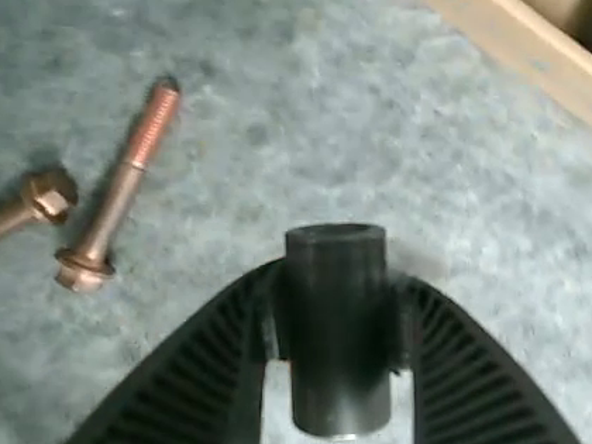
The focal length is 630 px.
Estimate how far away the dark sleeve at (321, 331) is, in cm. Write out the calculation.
True size ≈ 2.0 cm
Edges: (278, 331), (392, 331)
Size in pixels = 392 - 278 = 114 px
Distance = focal length × true size / size in pixels = 630 × 2.0 / 114 = 11.1 cm
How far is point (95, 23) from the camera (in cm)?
21.9
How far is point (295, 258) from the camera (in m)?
0.111
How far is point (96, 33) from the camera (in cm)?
21.9
